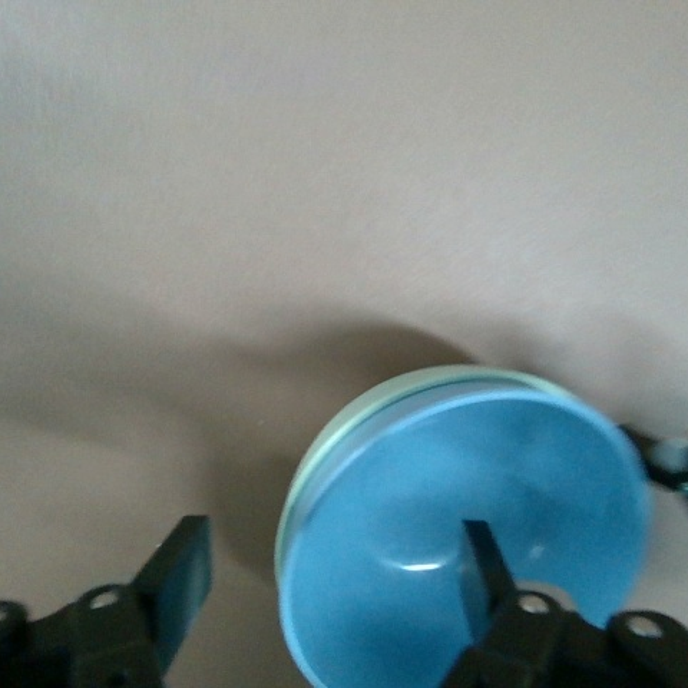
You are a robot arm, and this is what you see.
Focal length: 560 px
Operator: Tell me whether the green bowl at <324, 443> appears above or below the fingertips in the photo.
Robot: Above
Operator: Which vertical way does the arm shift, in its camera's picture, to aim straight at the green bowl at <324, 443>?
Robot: Up
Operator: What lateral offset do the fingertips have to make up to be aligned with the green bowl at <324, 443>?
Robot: Left by 0.4 centimetres
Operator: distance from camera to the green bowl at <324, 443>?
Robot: Approximately 17.4 centimetres
